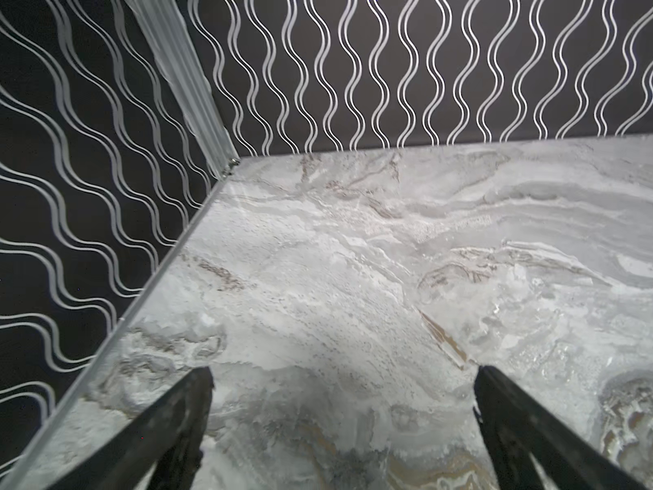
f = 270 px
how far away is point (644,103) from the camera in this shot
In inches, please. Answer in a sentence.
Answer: The depth is 13.8 in.
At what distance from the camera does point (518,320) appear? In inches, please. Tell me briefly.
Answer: 8.3 in from the camera.
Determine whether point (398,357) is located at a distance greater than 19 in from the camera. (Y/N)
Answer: N.
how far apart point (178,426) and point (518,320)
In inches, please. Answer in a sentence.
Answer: The distance is about 9.2 in.
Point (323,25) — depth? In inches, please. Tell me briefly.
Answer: Depth: 14.5 in.
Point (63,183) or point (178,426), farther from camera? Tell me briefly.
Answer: Probably point (63,183).
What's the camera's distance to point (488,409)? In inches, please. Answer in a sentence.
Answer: I'd estimate 3.4 in.
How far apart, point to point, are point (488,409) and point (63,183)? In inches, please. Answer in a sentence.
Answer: My estimate is 15.2 in.
